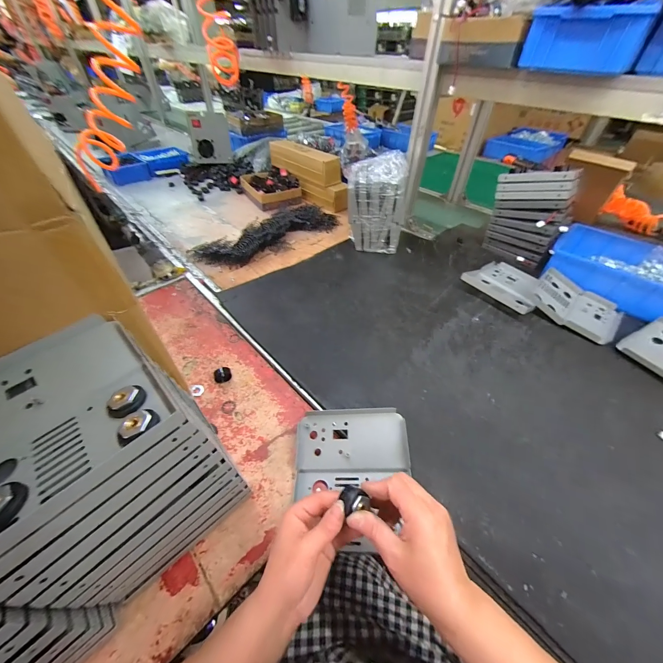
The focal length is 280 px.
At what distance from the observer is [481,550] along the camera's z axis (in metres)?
0.331

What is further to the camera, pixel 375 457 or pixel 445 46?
pixel 445 46

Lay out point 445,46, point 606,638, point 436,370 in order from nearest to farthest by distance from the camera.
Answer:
point 606,638
point 436,370
point 445,46

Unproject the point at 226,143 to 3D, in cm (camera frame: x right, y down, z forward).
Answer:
(-47.4, -84.8, 127.6)

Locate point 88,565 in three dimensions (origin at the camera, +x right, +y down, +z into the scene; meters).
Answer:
(-0.199, 0.191, 0.231)

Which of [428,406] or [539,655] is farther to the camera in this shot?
[428,406]

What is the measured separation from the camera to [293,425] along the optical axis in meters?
0.452

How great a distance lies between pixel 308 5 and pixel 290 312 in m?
1.133

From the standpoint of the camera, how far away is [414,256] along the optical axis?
802 mm

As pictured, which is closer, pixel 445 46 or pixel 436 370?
pixel 436 370

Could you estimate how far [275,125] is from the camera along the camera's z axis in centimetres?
149.5

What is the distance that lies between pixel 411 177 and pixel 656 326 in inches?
26.24

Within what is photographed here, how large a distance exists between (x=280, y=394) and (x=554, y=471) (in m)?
0.415

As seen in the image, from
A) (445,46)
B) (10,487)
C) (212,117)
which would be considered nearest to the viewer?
(10,487)

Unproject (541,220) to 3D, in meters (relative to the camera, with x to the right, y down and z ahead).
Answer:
(0.507, -0.267, 0.681)

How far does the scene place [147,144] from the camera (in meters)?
1.506

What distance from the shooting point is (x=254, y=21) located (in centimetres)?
100.0

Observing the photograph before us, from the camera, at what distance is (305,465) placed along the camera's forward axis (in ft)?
1.326

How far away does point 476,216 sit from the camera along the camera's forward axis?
99.3 centimetres

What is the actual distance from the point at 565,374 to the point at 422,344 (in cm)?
25.7

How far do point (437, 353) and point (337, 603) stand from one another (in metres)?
0.414

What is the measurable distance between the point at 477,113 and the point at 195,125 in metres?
1.062

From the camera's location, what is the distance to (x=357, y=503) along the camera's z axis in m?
0.277
